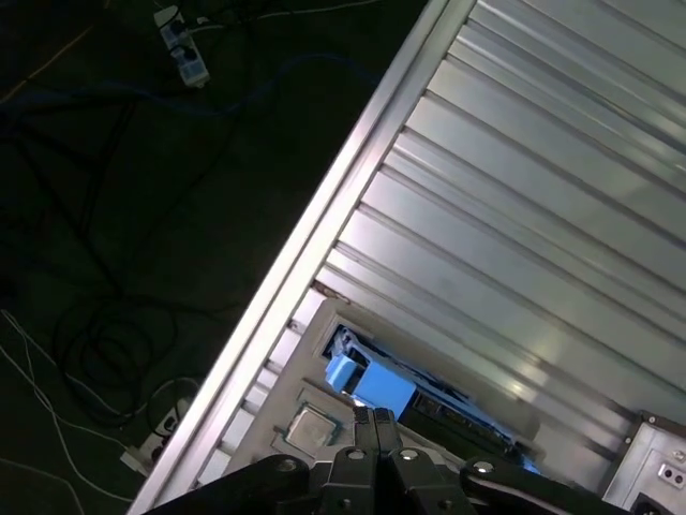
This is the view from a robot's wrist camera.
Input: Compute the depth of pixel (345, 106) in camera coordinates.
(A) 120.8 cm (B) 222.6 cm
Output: (A)
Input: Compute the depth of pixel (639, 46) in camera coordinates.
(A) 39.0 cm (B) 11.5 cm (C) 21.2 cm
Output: (A)
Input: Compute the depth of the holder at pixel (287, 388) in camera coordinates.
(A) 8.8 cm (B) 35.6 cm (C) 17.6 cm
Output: (B)
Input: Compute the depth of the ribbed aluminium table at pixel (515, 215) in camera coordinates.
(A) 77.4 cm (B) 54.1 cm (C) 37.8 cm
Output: (C)
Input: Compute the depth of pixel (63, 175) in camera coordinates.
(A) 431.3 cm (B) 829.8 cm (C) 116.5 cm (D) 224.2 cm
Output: (C)
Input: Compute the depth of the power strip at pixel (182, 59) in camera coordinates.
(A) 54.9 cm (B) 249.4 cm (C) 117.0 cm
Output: (C)
